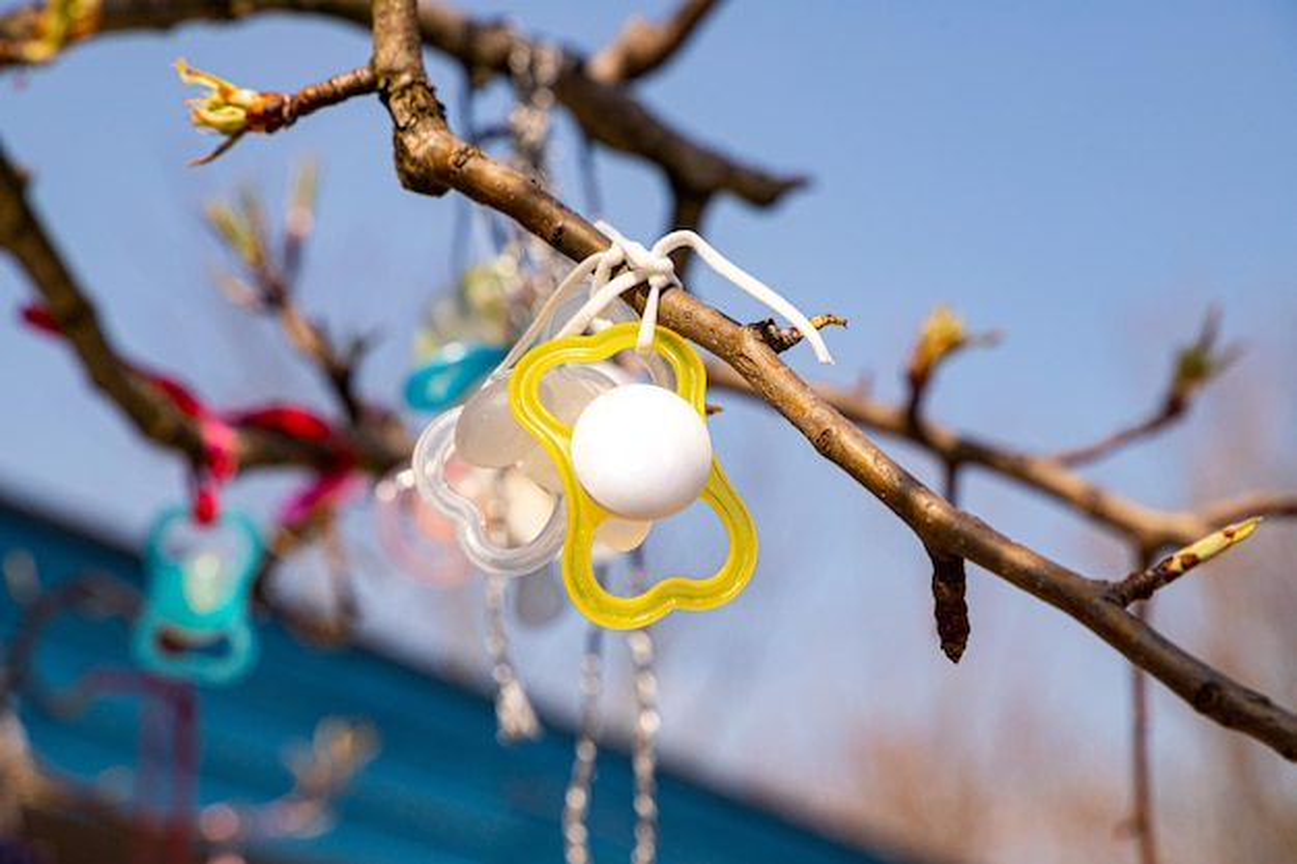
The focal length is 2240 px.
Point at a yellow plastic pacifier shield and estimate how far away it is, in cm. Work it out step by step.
Position in the image: (597, 514)
Opposite edges: (570, 336), (678, 608)
Size in pixels = √((678 - 570)² + (608 - 336)²) = 293 px
Actual size ≈ 4.3 cm
Depth = focal length · actual size / size in pixels = 2240 · 4.3 / 293 = 32.9 cm
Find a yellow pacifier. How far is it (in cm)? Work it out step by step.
Position in the image: (635, 473)
Opposite edges: (587, 336), (680, 608)
Size in pixels = √((680 - 587)² + (608 - 336)²) = 287 px
Actual size ≈ 4.0 cm
Depth = focal length · actual size / size in pixels = 2240 · 4.0 / 287 = 31.2 cm
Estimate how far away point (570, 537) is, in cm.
32.5
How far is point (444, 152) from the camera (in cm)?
32.7
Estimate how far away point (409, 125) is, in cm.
33.3
